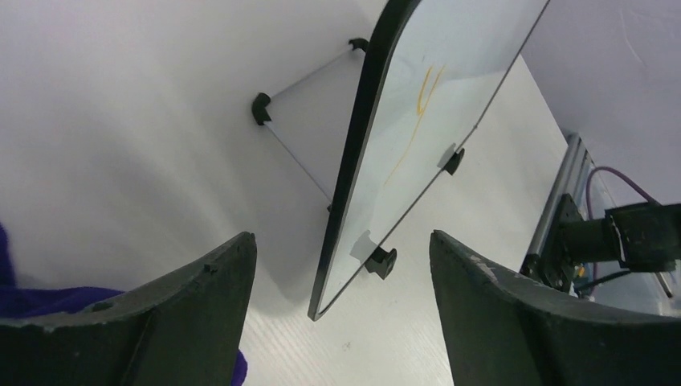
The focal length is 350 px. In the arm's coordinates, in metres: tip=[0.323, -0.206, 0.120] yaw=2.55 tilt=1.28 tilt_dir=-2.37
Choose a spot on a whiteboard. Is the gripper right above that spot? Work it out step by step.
Whiteboard: at (438, 62)
Where the gripper would land: (341, 237)
Offset right in the picture ≈ 0.004 m
Offset up in the picture ≈ 0.053 m
Picture right, in the arm's axes = (cos(yaw), sin(yaw)) = (cos(2.55), sin(2.55)) = (-0.830, 0.558)
Picture up, in the arm's axes = (-sin(yaw), cos(yaw)) = (-0.558, -0.830)
Move = offset right × picture right + offset up × picture up = 0.004 × (-0.830, 0.558) + 0.053 × (-0.558, -0.830) = (-0.033, -0.042) m
New position = tip + move = (0.323, -0.206) + (-0.033, -0.042) = (0.290, -0.248) m
Length of the move = √((-0.033)² + (-0.042)²) = 0.053 m
Lined up (within 0.02 m)? 0.053 ≥ 0.02, so no
